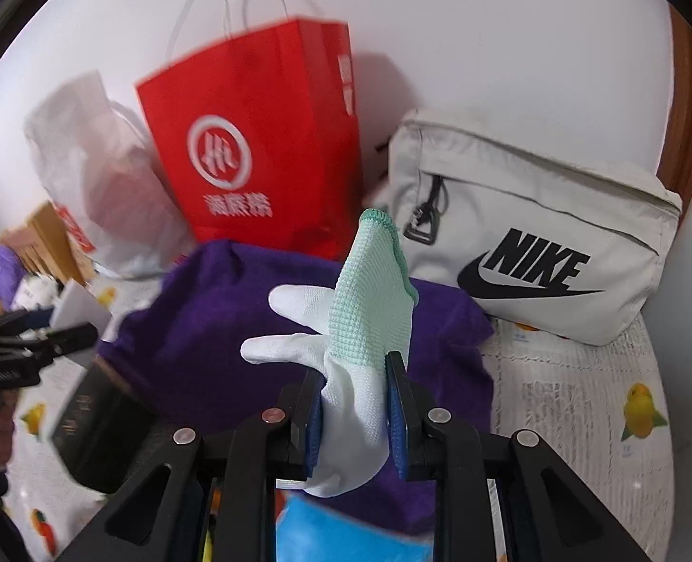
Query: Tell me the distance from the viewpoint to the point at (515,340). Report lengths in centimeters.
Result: Approximately 25.0 cm
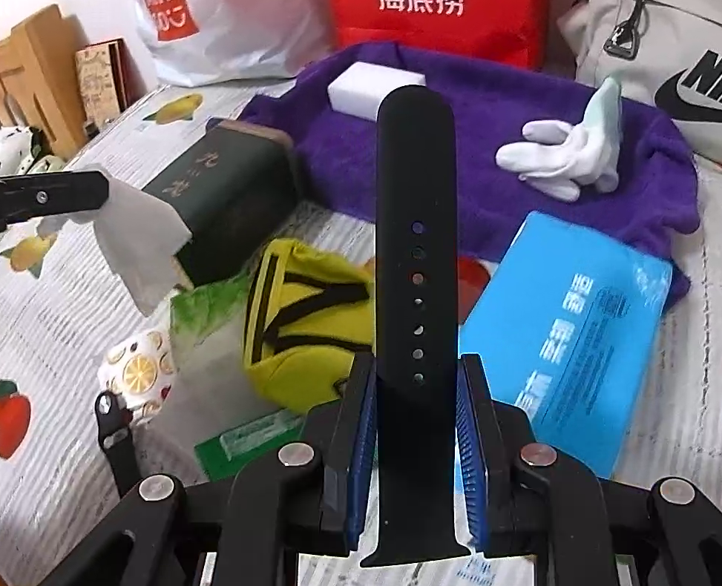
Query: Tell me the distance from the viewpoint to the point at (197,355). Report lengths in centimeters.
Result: Approximately 25.2 cm
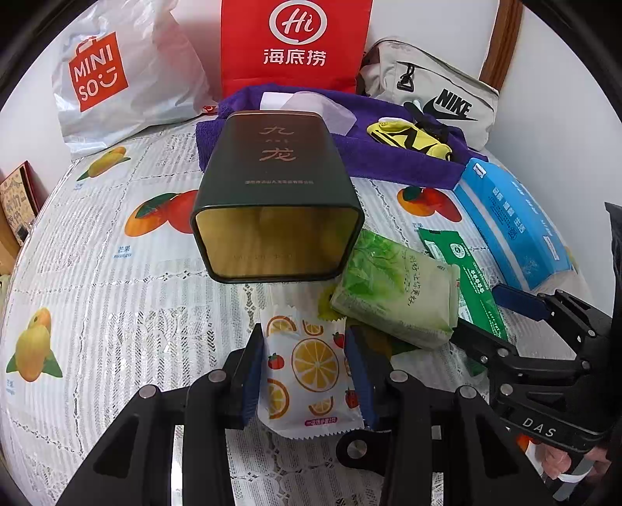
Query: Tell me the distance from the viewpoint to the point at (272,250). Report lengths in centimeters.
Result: Approximately 12.2 cm
